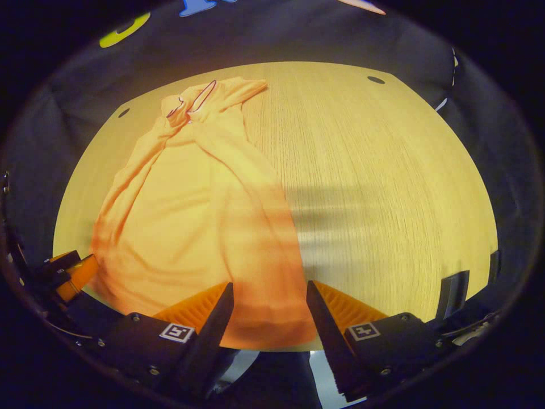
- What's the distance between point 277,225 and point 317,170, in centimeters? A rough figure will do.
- 9 centimeters
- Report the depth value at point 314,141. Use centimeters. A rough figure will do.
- 23 centimeters
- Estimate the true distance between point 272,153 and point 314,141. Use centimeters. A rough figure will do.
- 6 centimeters
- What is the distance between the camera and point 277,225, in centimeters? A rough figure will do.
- 18 centimeters
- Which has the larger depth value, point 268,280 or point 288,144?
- Point 288,144
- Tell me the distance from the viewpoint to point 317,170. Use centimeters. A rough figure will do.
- 21 centimeters
